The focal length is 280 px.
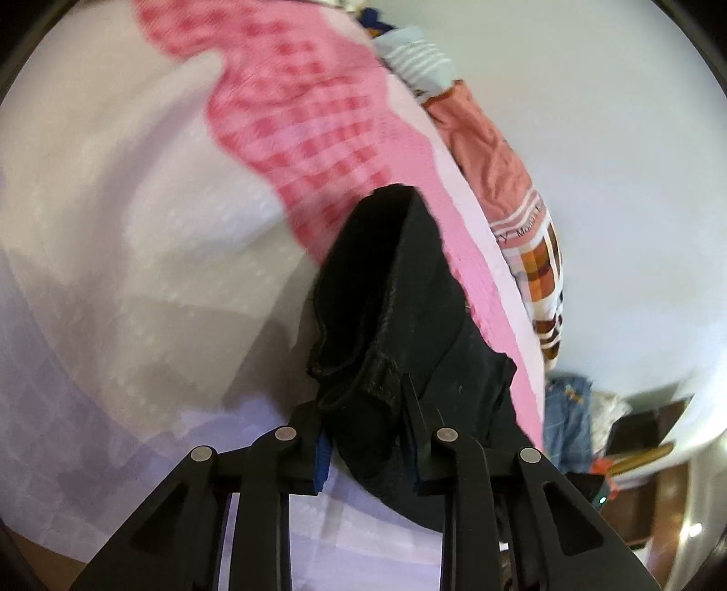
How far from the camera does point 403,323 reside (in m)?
0.13

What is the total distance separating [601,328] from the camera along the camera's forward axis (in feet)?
2.46

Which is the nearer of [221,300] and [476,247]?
[221,300]

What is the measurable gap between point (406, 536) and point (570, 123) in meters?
0.77

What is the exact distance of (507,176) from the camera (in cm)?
46.0

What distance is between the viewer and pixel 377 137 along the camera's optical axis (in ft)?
0.80

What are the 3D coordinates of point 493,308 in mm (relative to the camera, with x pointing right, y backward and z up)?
(201, -405, -4)

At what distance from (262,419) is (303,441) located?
42mm

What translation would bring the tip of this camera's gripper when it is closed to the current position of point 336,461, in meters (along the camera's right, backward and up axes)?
(-0.015, -0.001, -0.048)

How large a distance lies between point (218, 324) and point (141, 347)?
0.04 m

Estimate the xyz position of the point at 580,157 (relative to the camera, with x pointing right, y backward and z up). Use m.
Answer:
(0.513, -0.442, 0.351)

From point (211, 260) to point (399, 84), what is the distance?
0.43 m

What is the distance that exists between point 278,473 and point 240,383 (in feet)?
0.18

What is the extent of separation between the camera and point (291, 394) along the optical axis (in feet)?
0.41

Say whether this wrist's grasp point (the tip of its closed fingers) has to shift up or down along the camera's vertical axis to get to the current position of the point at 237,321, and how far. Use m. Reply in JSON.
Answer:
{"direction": "up", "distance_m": 0.028}

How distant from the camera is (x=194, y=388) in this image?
91mm

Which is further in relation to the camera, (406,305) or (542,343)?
(542,343)

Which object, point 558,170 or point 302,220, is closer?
point 302,220

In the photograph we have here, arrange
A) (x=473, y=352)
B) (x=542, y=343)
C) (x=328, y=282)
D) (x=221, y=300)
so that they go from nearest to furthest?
(x=221, y=300), (x=328, y=282), (x=473, y=352), (x=542, y=343)

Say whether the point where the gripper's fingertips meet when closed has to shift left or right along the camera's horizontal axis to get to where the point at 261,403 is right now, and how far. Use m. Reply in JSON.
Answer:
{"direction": "left", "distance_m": 0.045}

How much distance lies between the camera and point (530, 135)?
18.35 inches

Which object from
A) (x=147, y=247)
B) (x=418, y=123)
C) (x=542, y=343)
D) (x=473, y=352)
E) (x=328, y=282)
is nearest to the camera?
(x=147, y=247)

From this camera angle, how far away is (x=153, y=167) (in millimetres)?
86

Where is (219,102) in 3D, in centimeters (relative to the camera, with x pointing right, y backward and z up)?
(-8.6, -11.6, 12.0)

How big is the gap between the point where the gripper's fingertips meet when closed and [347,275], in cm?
5.3

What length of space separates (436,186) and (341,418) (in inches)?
13.03

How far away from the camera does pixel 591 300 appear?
2.289 feet
